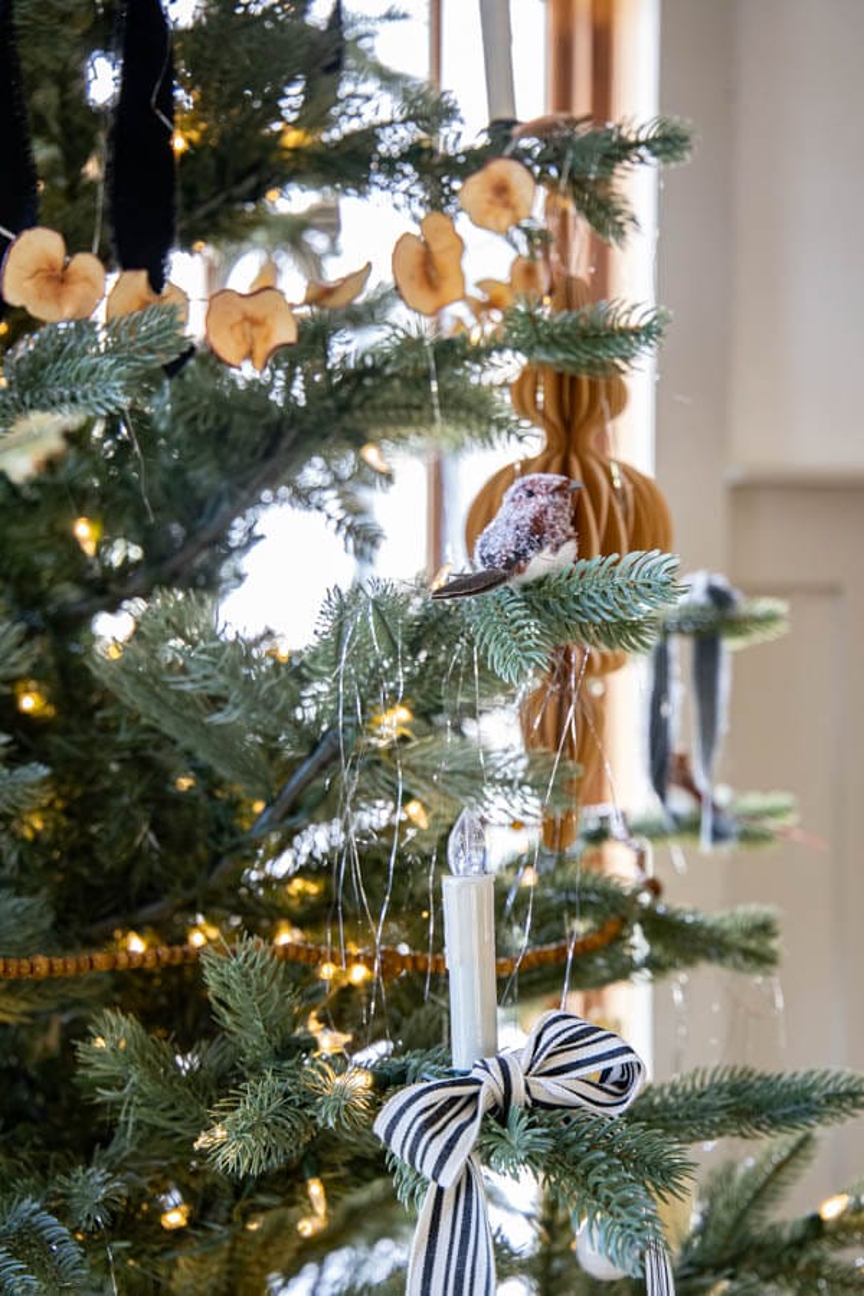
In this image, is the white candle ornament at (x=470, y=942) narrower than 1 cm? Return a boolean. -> false
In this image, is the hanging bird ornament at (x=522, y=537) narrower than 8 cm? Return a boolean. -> true
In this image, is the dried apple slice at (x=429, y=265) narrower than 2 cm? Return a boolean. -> false
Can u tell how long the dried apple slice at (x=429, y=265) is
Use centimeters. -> around 6.1 cm
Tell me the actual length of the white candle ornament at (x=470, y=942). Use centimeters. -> around 12.4 cm
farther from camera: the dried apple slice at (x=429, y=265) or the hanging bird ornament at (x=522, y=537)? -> the dried apple slice
